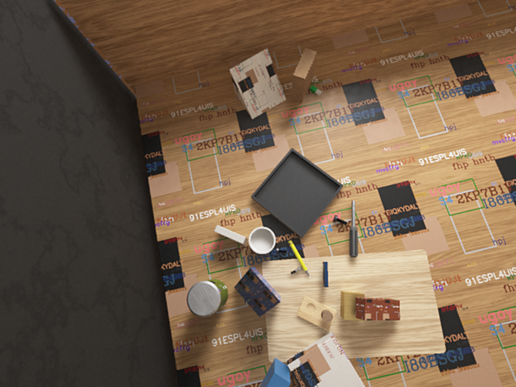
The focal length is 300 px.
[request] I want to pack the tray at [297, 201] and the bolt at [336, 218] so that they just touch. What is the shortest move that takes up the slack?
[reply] 1.1 inches
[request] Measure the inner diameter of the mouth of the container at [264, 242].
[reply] 2.3 inches
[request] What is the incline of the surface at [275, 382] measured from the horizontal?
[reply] 0°
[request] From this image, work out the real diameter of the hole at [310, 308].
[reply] 1.0 inches
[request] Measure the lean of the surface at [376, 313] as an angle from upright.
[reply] 58°
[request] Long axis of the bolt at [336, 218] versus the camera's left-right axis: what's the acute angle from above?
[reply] 25°
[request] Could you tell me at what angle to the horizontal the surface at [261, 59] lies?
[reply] 49°
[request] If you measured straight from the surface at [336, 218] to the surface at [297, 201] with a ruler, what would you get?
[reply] 4.3 inches
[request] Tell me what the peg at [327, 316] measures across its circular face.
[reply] 1.0 inches
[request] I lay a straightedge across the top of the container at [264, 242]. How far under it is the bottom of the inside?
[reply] 1.0 inches
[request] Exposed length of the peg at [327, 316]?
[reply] 1.0 inches
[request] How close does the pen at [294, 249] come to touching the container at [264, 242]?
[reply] 1.3 inches
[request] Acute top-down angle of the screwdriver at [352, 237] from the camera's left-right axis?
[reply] 86°
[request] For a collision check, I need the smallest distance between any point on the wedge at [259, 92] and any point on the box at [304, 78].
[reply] 0.6 inches
